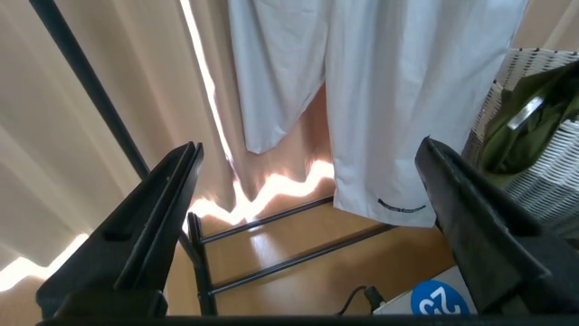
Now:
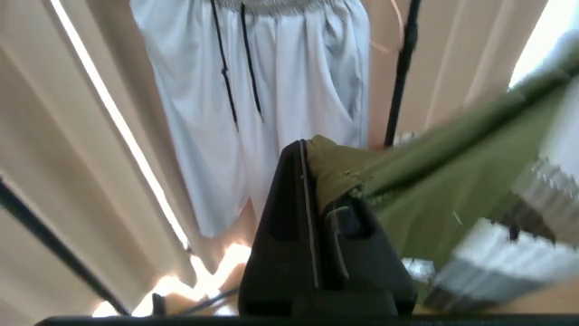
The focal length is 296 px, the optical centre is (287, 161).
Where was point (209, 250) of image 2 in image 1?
[251, 172]
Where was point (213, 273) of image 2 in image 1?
[251, 200]
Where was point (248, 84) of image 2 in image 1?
out of view
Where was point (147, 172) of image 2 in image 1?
[201, 57]
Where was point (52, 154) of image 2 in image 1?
[94, 20]
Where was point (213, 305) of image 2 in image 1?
[249, 231]
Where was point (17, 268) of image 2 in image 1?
[54, 163]
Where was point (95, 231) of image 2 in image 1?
[135, 131]
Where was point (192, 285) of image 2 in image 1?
[229, 209]
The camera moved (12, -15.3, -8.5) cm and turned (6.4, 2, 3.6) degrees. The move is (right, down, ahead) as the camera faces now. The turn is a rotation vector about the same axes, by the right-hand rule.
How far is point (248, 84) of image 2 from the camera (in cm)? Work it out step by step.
In image 1: out of view, so can't triangulate
Estimated depth ~ 40.7 cm
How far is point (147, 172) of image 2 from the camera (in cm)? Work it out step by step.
In image 1: (201, 57)
Lens distortion: small
Corrected for the turn = (201, 57) rotated by (-6.4, -2, -3.6) degrees = (187, 98)
Shift in y = 98 - 172 = -74 px
Pixels from centre = 98 - 161 = -63 px
Depth = (focal length * move down - pixels from centre * move ahead) / shift = (296 * (-15.3) - (-63) * (-8.5)) / (-74) = (-4528.8 - 535.5) / (-74) = -5064.3 / (-74) = 68.4 cm
